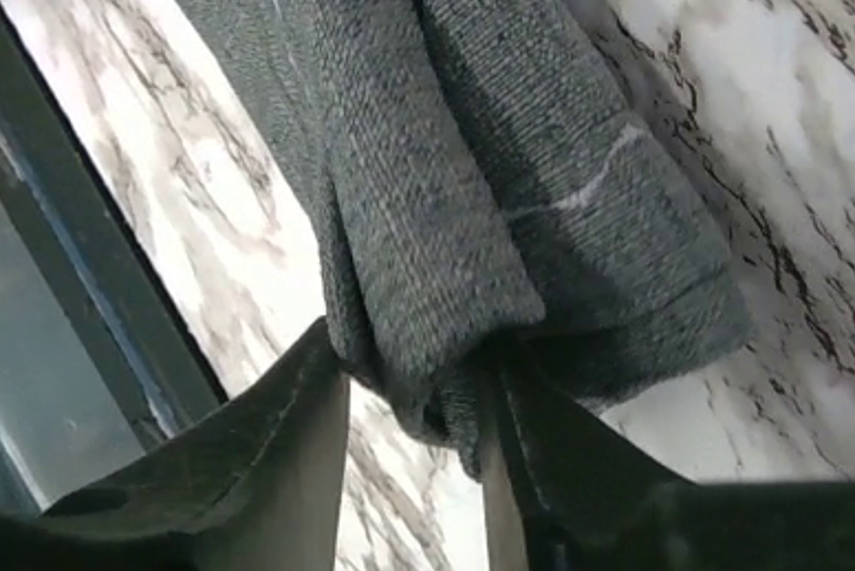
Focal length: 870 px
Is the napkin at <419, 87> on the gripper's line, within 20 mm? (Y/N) N
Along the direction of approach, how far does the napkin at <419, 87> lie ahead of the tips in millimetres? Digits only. 21
